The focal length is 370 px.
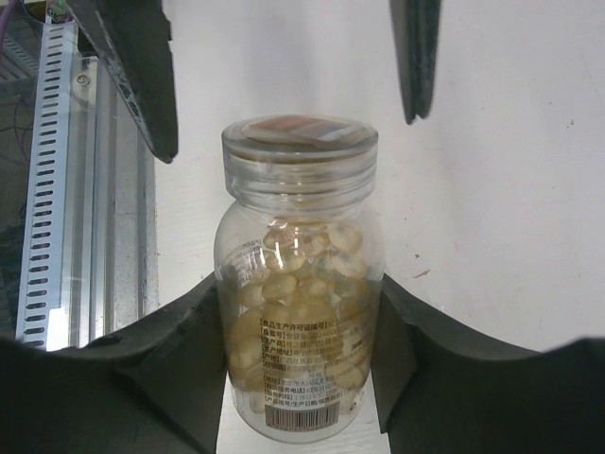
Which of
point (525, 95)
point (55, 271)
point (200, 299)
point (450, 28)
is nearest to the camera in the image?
point (200, 299)

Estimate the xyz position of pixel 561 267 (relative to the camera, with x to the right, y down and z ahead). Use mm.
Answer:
(223, 33, 316)

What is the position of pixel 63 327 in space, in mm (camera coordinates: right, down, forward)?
(-211, 86, 319)

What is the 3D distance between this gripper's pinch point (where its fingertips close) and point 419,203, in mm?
219

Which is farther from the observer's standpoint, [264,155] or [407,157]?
[407,157]

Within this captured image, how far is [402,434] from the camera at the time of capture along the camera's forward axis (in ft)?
0.30

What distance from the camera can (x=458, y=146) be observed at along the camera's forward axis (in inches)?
13.82

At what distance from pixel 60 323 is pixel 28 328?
28 mm

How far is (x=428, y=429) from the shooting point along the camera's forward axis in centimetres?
7.4

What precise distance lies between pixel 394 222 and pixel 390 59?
17.8 cm

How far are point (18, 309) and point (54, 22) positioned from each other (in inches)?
12.72

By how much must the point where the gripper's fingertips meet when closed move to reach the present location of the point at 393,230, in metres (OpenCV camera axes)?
(0.082, -0.017, 0.181)

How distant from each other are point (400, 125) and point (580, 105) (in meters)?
0.18

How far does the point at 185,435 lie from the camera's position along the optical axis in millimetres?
85

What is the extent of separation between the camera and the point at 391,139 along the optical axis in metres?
0.35

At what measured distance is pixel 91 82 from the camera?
0.39 meters

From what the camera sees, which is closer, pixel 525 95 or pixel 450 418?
pixel 450 418

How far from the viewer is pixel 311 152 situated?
0.278ft

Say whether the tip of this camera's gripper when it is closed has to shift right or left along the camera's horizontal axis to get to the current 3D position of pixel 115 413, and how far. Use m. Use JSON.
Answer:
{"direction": "left", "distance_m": 0.029}

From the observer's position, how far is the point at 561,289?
12.24 inches

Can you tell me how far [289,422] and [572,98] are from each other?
0.41 metres

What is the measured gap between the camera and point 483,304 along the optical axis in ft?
1.02

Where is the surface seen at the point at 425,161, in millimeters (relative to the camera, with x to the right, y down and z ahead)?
(115, -65, 348)

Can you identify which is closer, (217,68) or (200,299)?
(200,299)

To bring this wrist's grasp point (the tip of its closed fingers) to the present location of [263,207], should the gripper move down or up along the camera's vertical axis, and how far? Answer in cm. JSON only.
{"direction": "up", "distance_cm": 2.3}

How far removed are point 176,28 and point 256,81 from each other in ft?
0.38

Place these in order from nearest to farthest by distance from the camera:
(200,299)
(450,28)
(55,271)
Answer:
1. (200,299)
2. (55,271)
3. (450,28)
